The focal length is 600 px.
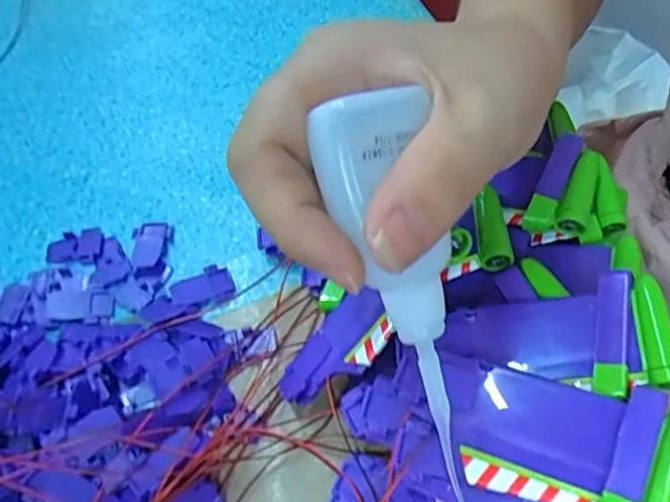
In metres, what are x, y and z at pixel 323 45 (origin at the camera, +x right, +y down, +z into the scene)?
(-0.003, -0.055, 0.161)

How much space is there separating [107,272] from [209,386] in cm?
8.0

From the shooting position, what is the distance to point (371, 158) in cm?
14.7

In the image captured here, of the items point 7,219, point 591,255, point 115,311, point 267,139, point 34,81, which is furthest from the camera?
point 34,81

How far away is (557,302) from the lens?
0.204 metres

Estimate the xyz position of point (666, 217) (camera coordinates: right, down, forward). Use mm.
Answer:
(205, -21, 358)

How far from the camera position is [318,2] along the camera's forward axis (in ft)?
1.206

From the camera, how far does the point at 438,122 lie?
149 millimetres

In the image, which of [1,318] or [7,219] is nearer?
[1,318]

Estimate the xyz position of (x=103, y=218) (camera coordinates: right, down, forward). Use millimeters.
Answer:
(-112, -16, 301)

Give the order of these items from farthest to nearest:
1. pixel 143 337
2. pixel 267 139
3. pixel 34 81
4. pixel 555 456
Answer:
pixel 34 81, pixel 143 337, pixel 555 456, pixel 267 139

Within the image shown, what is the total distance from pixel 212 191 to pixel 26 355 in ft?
0.355

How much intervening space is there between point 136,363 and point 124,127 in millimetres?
143

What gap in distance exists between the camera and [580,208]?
0.225 metres

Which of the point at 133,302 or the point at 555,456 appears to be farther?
the point at 133,302

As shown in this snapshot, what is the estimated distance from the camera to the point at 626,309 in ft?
0.633

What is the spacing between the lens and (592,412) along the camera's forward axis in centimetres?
17.9

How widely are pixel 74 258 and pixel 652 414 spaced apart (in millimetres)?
249

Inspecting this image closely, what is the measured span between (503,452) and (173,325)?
14.3 cm

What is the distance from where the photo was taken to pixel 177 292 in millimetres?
272

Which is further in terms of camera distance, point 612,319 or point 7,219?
point 7,219

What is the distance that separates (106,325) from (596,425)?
0.204 m

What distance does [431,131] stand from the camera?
0.147 metres
